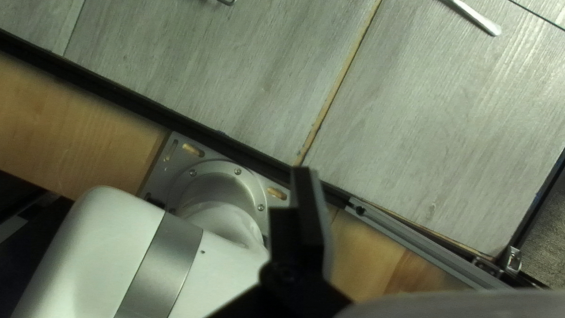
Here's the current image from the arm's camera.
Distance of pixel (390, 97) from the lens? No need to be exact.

It's roughly 61 centimetres from the lens.

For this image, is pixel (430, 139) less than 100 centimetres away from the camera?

yes

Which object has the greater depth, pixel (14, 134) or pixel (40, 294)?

It's pixel (14, 134).

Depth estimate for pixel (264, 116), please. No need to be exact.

Close to 60 centimetres.

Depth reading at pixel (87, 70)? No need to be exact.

Its depth is about 56 centimetres.

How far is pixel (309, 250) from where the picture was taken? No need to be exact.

It's roughly 11 centimetres from the lens.

